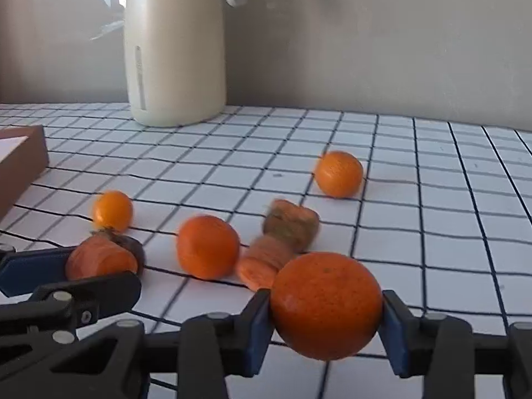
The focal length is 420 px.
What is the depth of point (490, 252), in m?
0.28
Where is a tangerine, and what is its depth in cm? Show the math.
Location: (326, 300)
Opposite edges: (270, 306), (381, 306)
Span in pixels = 381 - 270 = 111 px
Real span ~ 3.5 cm
Depth = focal length * real span / span in pixels = 420 * 3.5 / 111 = 13.2 cm
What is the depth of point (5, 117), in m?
0.57
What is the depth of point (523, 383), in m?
0.07
